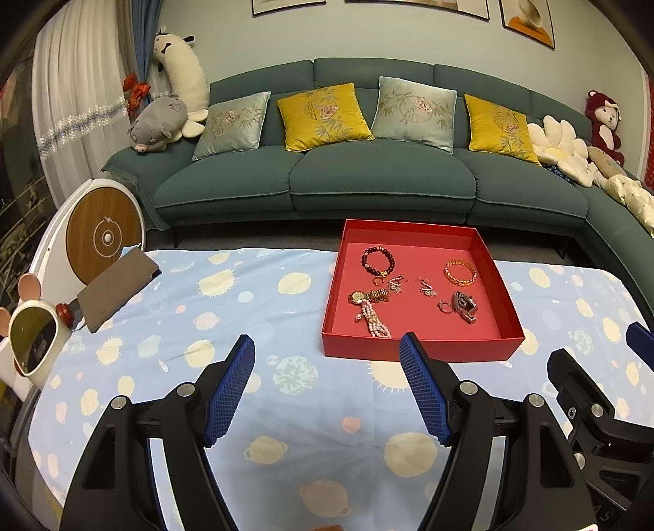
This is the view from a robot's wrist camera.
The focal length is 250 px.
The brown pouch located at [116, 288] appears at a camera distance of 385 mm.
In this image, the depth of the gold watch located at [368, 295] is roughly 352 mm.
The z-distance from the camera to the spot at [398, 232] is 428 mm.
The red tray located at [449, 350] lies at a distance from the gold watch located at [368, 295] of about 141 mm.
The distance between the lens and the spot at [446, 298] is 345 mm.
